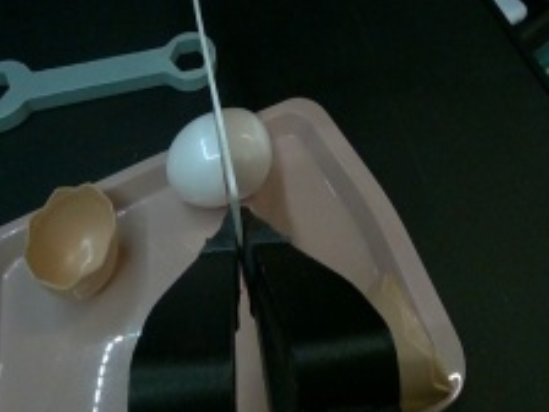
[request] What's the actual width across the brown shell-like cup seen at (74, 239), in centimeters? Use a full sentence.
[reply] From the image, the width of the brown shell-like cup seen at (74, 239) is estimated at 4.2 cm.
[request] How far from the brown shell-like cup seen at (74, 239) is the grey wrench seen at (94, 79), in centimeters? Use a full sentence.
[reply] The distance separating the grey wrench seen at (94, 79) and the brown shell-like cup seen at (74, 239) is roughly 8.5 cm.
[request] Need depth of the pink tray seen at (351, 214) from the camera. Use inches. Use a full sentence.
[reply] Looking through the camera, the pink tray seen at (351, 214) is about 8.2 in away.
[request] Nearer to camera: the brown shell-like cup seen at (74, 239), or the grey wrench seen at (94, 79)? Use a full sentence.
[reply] In this photo, of the brown shell-like cup seen at (74, 239) and the grey wrench seen at (94, 79), the one closer to the camera is the brown shell-like cup.
